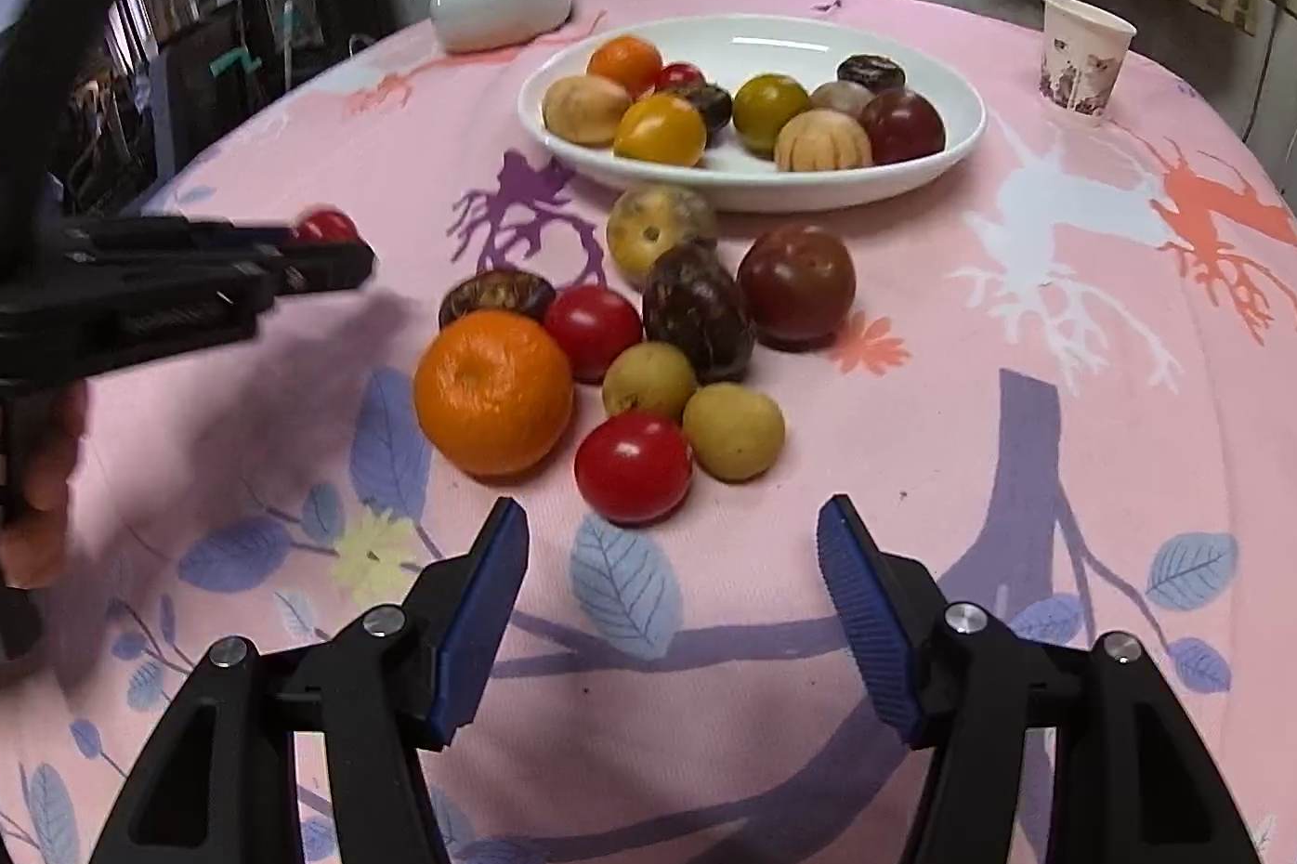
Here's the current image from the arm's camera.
Query: In standard image coordinates, where y grows downward, which of the red tomato at x=634, y=467 or the dark plum has the smaller y value?
Result: the dark plum
Query: If this image were a map with north pointing up, which of the red tomato at x=634, y=467 or the dark plum would lie further north?
Result: the dark plum
